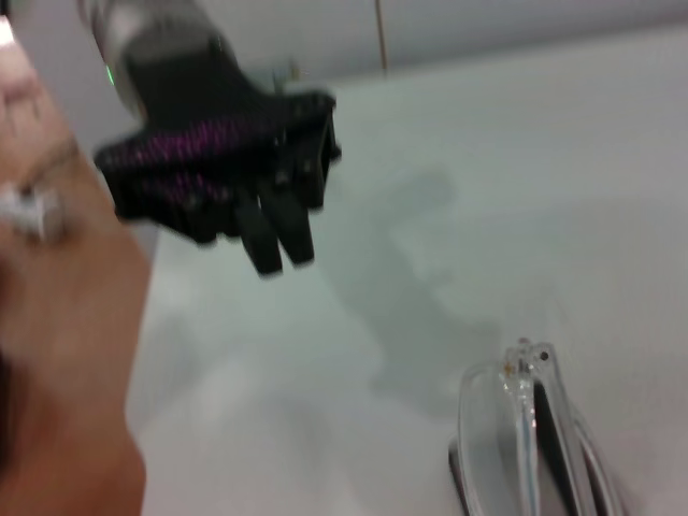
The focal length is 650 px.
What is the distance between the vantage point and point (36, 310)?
1.502 meters

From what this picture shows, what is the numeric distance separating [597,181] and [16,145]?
2.120 m

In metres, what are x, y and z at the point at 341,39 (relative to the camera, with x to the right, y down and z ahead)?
(-0.011, -0.247, 0.731)

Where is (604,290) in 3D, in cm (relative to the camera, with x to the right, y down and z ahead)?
(18.5, 2.3, 47.8)

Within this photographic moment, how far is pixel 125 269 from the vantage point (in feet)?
5.135

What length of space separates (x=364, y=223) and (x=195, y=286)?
154mm

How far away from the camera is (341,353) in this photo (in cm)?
46.8

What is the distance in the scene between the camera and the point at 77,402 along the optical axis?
4.205 feet

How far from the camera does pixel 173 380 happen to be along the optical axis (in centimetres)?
47.4

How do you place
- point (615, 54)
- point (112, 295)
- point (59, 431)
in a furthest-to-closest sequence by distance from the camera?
point (112, 295) > point (59, 431) > point (615, 54)

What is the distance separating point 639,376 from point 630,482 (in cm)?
7.5

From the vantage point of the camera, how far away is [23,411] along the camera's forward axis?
1.289 m

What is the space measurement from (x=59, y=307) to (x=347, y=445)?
1.269 metres

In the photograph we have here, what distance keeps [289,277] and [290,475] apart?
0.567 ft

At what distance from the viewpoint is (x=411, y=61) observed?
760mm

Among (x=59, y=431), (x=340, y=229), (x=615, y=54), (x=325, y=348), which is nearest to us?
(x=325, y=348)

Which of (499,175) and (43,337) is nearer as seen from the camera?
(499,175)

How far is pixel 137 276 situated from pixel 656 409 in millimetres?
1330

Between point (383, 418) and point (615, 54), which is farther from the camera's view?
point (615, 54)

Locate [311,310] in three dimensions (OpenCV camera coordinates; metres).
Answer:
(-0.031, 0.039, 0.502)

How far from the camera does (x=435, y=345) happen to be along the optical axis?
1.513 feet

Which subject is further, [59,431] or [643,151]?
[59,431]

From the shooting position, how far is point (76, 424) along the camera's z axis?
1.244 m
